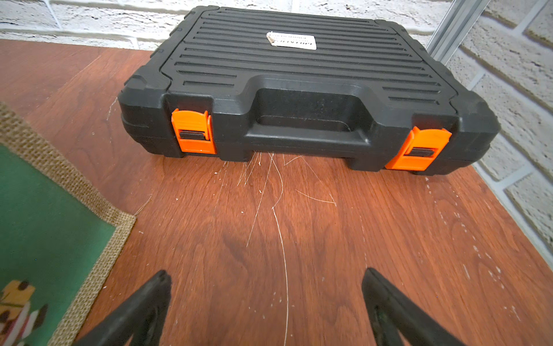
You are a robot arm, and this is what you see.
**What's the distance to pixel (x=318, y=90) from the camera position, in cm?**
19.7

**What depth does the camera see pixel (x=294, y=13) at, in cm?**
30.9

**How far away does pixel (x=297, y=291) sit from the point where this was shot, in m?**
0.148

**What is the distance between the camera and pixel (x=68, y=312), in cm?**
13.3

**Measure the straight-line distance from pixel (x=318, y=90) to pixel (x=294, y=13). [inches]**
7.6

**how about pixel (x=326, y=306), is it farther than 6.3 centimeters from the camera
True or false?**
True.

